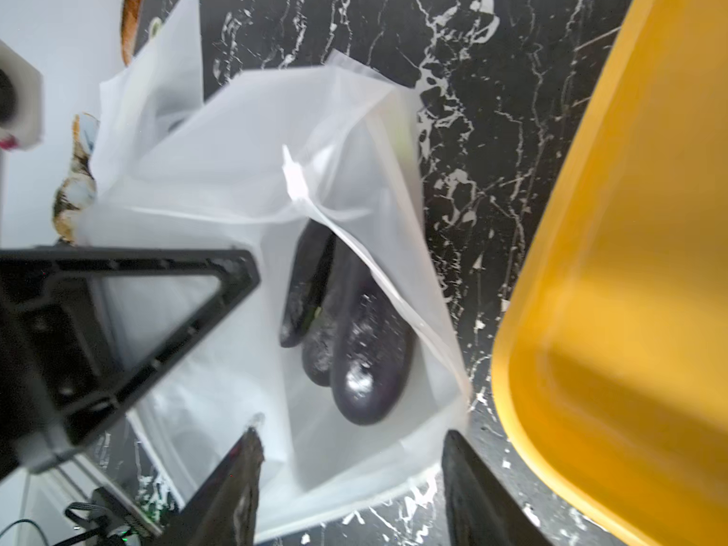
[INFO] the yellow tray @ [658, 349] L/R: Right
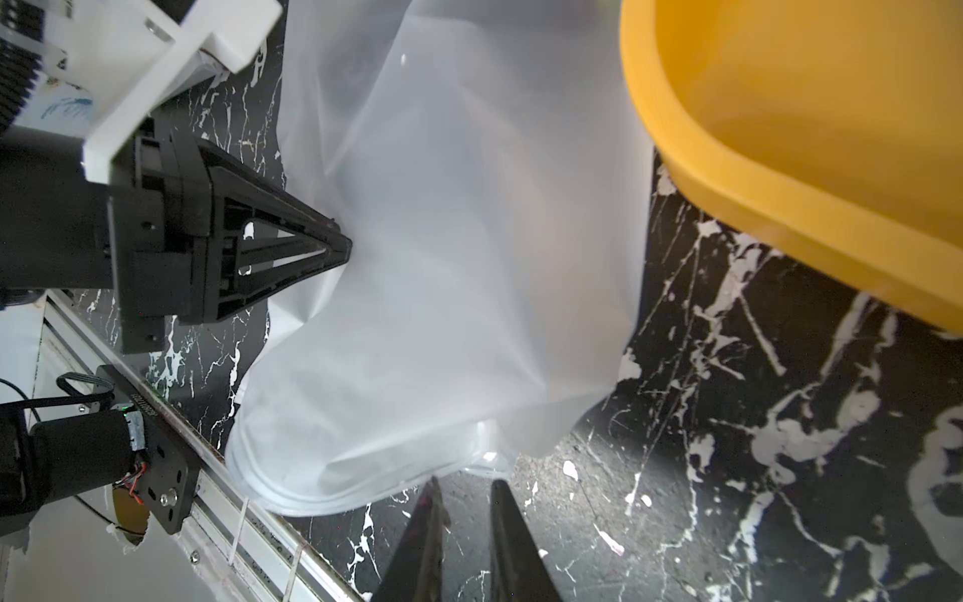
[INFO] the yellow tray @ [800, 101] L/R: Right
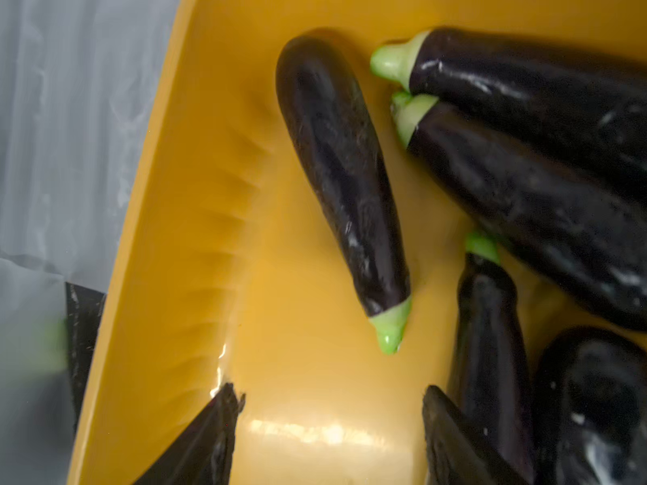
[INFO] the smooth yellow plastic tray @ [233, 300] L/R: Left
